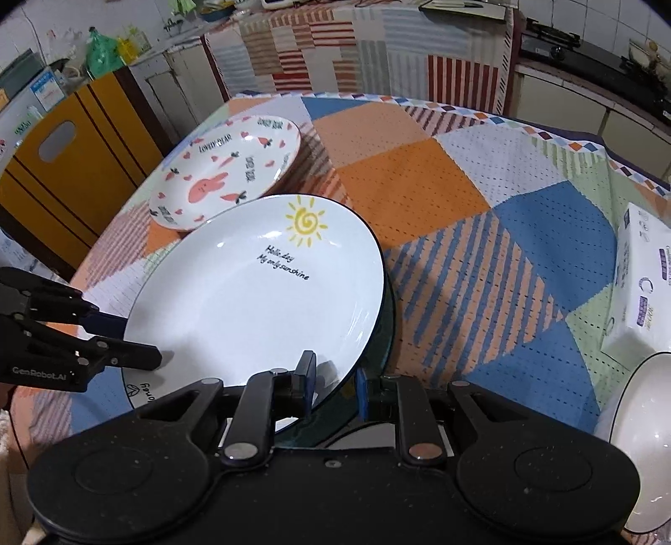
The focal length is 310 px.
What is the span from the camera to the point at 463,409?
0.239 feet

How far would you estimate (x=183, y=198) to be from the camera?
34.7 centimetres

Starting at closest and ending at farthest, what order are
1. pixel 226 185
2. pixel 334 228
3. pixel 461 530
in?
pixel 461 530
pixel 334 228
pixel 226 185

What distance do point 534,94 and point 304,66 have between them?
0.905 meters

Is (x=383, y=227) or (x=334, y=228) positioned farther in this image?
(x=383, y=227)

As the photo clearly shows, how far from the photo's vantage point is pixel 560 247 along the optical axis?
0.731ft

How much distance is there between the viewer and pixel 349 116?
372 mm

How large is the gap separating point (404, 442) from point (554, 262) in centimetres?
24.2

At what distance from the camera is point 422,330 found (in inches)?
8.67

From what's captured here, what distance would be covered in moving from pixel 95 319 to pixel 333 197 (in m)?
0.243

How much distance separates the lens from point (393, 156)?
315 millimetres

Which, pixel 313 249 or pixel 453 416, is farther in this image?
pixel 313 249

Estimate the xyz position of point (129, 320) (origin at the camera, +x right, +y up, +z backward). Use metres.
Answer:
(-0.147, -0.022, -0.193)

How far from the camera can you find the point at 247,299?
0.209 meters

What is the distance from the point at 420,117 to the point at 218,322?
34.0 cm

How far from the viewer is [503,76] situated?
2.418 feet

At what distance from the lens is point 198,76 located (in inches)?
51.12

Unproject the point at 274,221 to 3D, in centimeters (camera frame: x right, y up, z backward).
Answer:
(-4.3, 5.1, -22.4)

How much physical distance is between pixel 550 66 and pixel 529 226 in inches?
37.45

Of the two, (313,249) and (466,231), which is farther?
(466,231)

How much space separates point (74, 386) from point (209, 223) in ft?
0.511

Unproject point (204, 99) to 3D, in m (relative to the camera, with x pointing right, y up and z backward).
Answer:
(-0.742, 1.111, -1.456)

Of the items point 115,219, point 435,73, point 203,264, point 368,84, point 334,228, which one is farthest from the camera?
point 368,84
